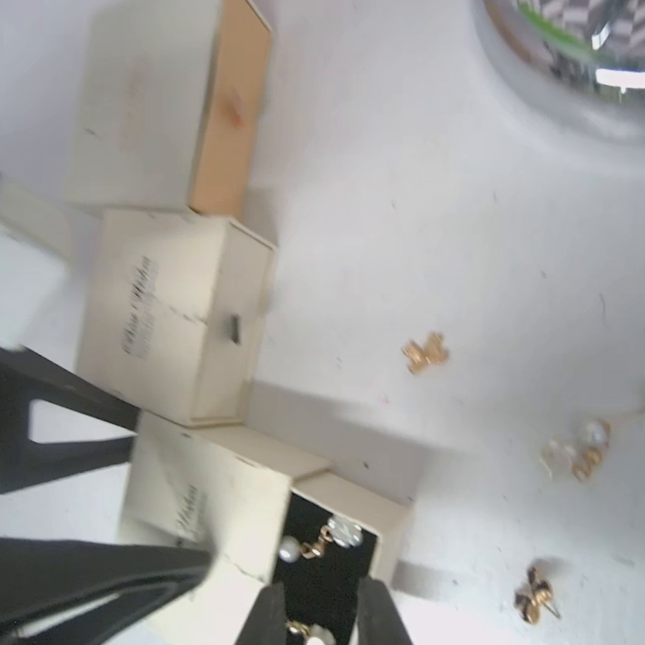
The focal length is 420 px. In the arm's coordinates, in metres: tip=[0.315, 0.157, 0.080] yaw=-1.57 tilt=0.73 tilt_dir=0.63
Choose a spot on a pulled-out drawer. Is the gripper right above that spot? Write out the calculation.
Pulled-out drawer: pixel (371, 499)
Where the gripper would land: (374, 532)
Offset right in the picture ≈ -0.002 m
Offset up in the picture ≈ 0.010 m
Picture right, in the arm's axes = (cos(yaw), sin(yaw)) = (cos(-1.57), sin(-1.57)) = (0.001, -1.000)
Picture up, in the arm's axes = (-sin(yaw), cos(yaw)) = (1.000, 0.001)
Move = offset right · picture right + offset up · picture up = -0.002 · (0.001, -1.000) + 0.010 · (1.000, 0.001) = (0.010, 0.002) m
New position = tip + move = (0.315, 0.157) + (0.010, 0.002) = (0.325, 0.159) m
Length of the move = √(0.010² + 0.002²) = 0.010 m
Lined up (within 0.02 m)? 0.010 < 0.02, so yes
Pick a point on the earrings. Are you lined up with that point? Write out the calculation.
Earrings: pixel (339, 534)
Where the gripper would land: (374, 532)
Offset right in the picture ≈ -0.012 m
Offset up in the picture ≈ -0.002 m
Picture right, in the arm's axes = (cos(yaw), sin(yaw)) = (cos(-1.57), sin(-1.57)) = (0.001, -1.000)
Picture up, in the arm's axes = (-sin(yaw), cos(yaw)) = (1.000, 0.001)
Move = offset right · picture right + offset up · picture up = -0.012 · (0.001, -1.000) + (-0.002) · (1.000, 0.001) = (-0.002, 0.012) m
New position = tip + move = (0.315, 0.157) + (-0.002, 0.012) = (0.313, 0.169) m
Length of the move = √((-0.002)² + 0.012²) = 0.012 m
Lined up (within 0.02 m)? 0.012 < 0.02, so yes
